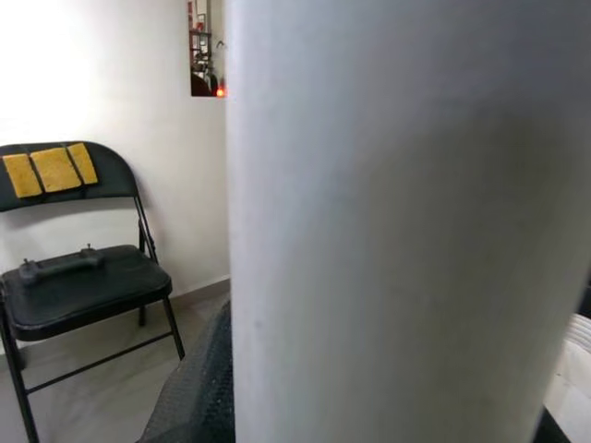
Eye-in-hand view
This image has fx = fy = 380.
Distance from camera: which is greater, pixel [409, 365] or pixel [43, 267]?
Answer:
pixel [43, 267]
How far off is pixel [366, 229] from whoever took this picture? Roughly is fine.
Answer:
2 inches
